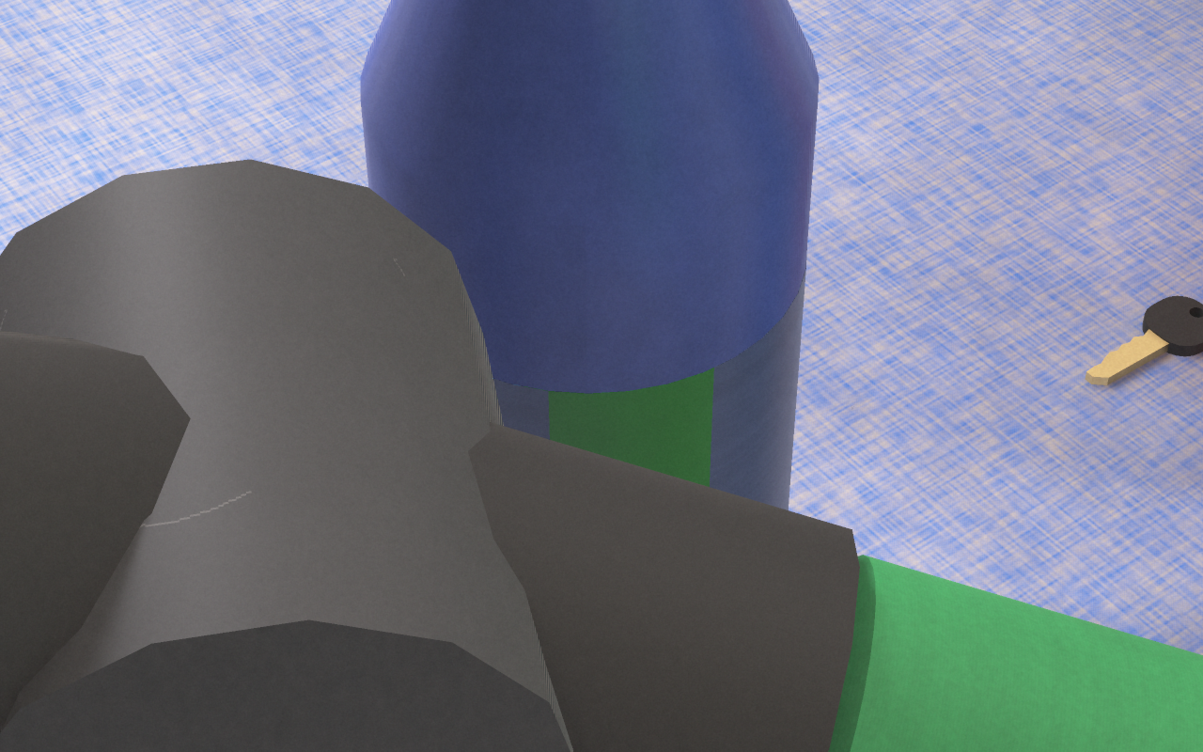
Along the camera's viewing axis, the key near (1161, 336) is 61 cm out.
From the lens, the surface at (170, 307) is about 27 cm away.
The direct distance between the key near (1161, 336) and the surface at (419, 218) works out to 29 cm.
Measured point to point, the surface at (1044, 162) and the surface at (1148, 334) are 8 cm apart.
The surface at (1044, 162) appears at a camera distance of 67 cm.
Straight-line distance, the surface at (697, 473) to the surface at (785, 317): 3 cm.
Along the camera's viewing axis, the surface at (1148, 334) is 61 cm out.
